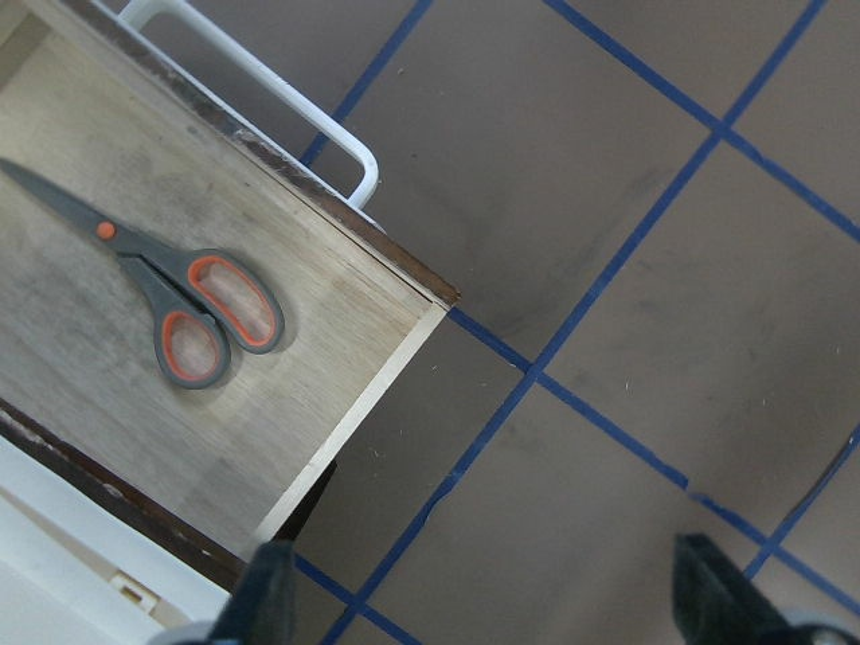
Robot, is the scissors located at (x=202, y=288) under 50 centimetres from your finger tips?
yes
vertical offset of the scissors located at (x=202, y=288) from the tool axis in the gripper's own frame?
up 5.7 centimetres
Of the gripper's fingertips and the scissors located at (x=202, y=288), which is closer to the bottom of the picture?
the gripper's fingertips
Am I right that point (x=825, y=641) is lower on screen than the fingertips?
yes
